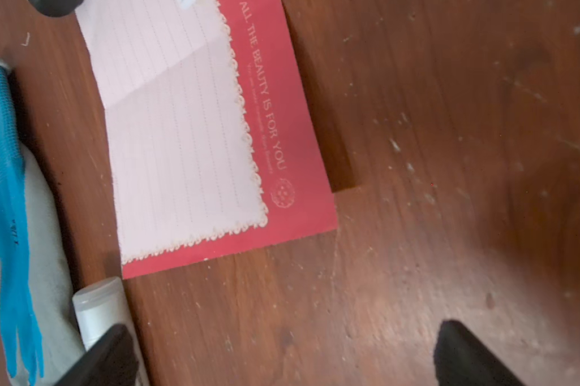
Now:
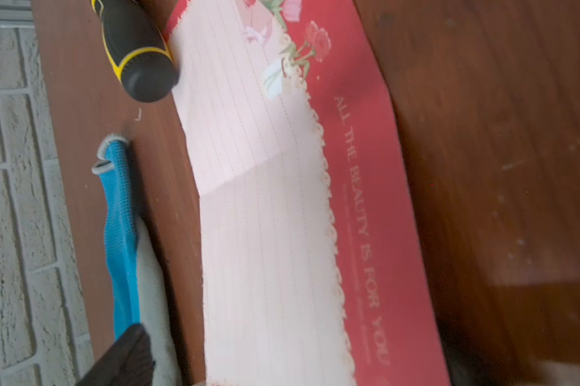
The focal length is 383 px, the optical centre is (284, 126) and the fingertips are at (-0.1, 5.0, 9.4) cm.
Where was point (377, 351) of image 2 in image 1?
[277, 163]
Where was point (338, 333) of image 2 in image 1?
[247, 164]
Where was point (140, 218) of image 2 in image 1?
[24, 145]
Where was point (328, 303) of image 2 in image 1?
[239, 148]
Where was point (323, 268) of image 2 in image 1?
[234, 126]
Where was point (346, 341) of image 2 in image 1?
[254, 167]
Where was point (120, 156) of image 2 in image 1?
[1, 81]
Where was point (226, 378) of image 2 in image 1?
[142, 248]
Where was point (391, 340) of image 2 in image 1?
[286, 152]
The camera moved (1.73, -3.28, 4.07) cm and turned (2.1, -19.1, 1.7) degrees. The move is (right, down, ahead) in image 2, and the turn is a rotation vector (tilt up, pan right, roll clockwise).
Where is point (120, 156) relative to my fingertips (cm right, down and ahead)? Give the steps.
In image 1: (1, 81)
Lens distortion: small, but non-square pixels can throw off triangulation
Depth by eye ~ 25.8 cm
Right of the camera = (x - centre x) * depth / focal length = (120 - 284) * 25.8 / 383 = -11.0 cm
Down from the camera = (y - centre y) * depth / focal length = (156 - 126) * 25.8 / 383 = 2.0 cm
From the fingertips = (right, down, depth) - fingertips = (-11.0, 2.0, 25.8) - (-0.1, 5.0, 9.4) = (-10.9, -3.0, 16.4) cm
Between the fingers? no
